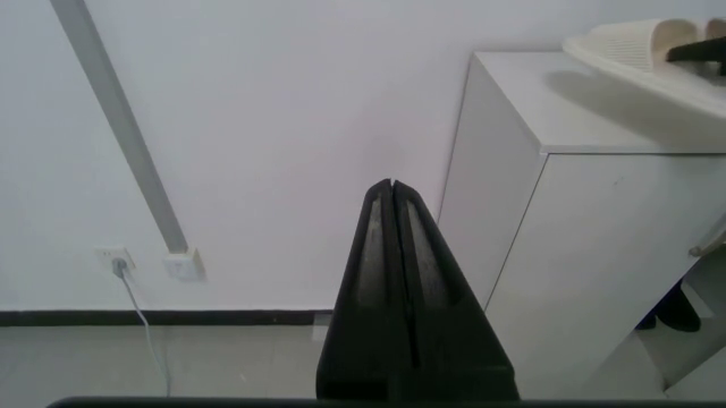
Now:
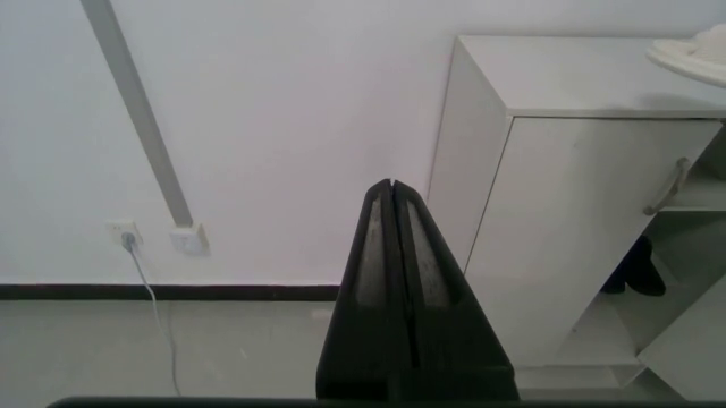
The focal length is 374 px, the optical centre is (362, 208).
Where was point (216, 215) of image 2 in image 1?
[211, 240]
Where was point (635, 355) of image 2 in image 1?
[663, 390]
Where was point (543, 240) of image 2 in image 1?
[573, 283]
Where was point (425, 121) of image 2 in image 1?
[437, 143]
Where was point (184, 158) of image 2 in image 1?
[176, 181]
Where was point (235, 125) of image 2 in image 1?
[230, 147]
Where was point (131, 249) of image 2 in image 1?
[122, 275]
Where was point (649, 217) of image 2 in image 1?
[695, 258]
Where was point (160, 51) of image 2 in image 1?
[148, 70]
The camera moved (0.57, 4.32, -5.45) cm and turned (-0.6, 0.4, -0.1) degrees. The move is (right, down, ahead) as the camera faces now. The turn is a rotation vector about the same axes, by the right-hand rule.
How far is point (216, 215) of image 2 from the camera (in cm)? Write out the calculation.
In image 1: (211, 240)
Lens distortion: small
With the camera's turn undone = (211, 240) rotated by (0.6, -0.4, 0.1) degrees = (208, 236)
Parallax in y = 236 - 215 = 21 px
Pixels from centre = 236 - 208 = 28 px
Depth = (focal length · move down - pixels from centre · move ahead) / parallax = (374 · 4.32 - 28 · (-5.45)) / 21 = (1615.68 - (-152.6)) / 21 = 1768.28 / 21 = 84.2 cm
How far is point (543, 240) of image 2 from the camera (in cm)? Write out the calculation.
In image 1: (573, 283)
Lens distortion: small
With the camera's turn undone = (573, 283) rotated by (0.6, -0.4, 0.1) degrees = (569, 279)
Parallax in y = 279 - 240 = 39 px
Pixels from centre = 279 - 208 = 71 px
Depth = (focal length · move down - pixels from centre · move ahead) / parallax = (374 · 4.32 - 71 · (-5.45)) / 39 = (1615.68 - (-386.95)) / 39 = 2002.63 / 39 = 51.3 cm
